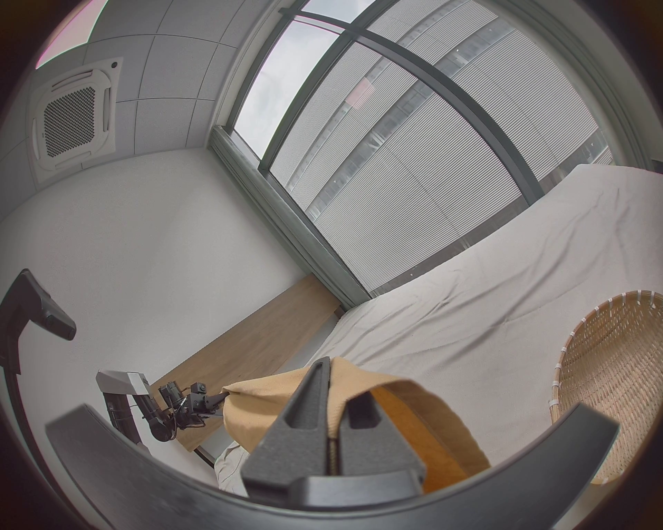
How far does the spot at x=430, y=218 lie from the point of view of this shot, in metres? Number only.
1.05
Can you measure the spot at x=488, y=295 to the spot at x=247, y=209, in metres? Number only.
1.89
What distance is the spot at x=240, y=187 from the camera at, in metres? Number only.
1.63
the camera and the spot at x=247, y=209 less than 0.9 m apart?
no
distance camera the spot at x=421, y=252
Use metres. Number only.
1.16
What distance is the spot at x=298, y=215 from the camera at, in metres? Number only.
1.56
